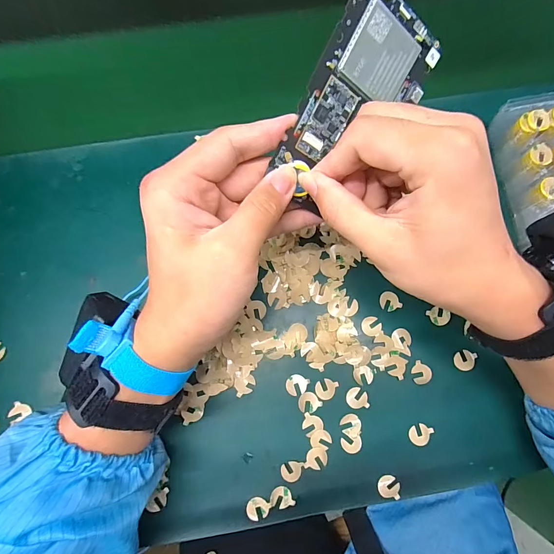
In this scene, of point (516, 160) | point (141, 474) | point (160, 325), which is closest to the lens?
point (160, 325)

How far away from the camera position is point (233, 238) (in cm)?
18.3

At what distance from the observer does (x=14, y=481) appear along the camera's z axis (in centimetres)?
19.6

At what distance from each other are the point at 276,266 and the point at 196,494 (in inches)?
8.02

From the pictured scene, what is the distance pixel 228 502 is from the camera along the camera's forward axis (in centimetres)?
26.2

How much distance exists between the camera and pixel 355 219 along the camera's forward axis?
18.6 cm

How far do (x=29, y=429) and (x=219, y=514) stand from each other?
15.3 cm

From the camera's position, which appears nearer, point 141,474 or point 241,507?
point 141,474

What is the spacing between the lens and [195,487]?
0.27m

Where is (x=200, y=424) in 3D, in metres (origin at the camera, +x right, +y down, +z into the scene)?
(-0.064, 0.126, 0.277)

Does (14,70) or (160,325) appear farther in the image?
(14,70)

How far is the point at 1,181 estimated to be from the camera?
347 mm

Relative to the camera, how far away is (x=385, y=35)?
19.9cm

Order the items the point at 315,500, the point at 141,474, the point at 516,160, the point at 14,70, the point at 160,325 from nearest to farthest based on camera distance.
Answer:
the point at 160,325 < the point at 141,474 < the point at 315,500 < the point at 516,160 < the point at 14,70

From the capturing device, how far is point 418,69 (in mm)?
213

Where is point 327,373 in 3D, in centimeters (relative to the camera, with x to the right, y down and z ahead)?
(4.4, 8.5, 27.8)

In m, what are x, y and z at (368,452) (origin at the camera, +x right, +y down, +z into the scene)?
(0.077, 0.148, 0.259)

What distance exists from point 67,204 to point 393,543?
520 mm

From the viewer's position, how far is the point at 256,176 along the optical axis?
216mm

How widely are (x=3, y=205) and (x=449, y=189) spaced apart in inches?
14.95

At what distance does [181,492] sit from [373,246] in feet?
0.82

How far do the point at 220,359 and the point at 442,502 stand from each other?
14.14 inches

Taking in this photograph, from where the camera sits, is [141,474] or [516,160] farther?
[516,160]
